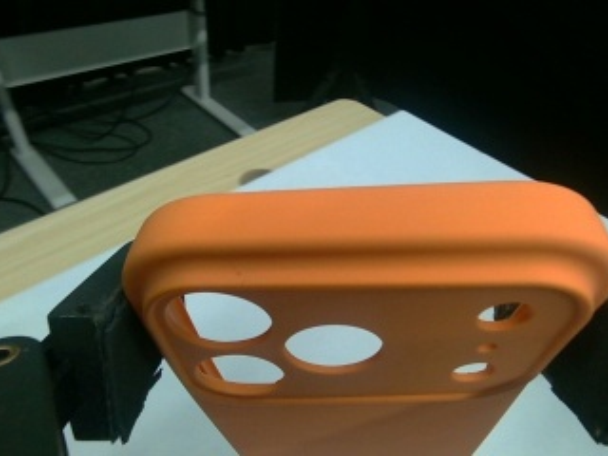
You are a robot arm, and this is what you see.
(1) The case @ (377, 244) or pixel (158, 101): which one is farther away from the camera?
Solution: Pixel (158, 101)
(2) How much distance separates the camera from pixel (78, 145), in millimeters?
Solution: 1535 millimeters
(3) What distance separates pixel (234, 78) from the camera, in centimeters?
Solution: 203.0 centimeters
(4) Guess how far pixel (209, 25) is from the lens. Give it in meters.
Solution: 2.056 meters
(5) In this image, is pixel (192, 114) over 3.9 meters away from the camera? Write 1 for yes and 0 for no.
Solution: 0
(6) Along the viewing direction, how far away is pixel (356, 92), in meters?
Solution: 1.610 meters
